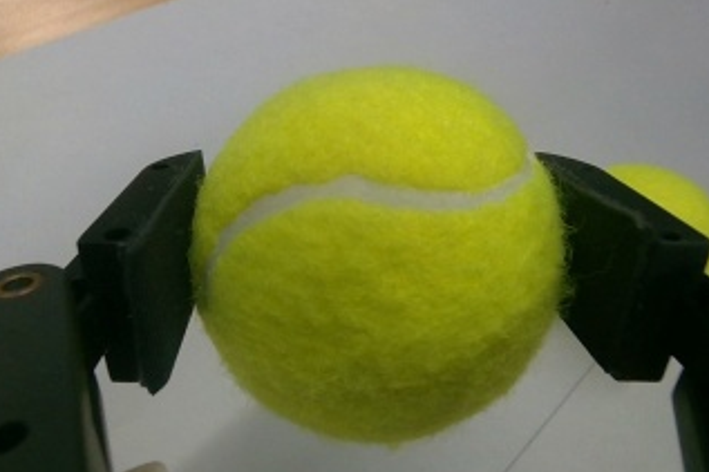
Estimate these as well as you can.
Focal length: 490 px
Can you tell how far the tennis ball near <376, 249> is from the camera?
74 mm.
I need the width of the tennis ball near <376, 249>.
68 mm.
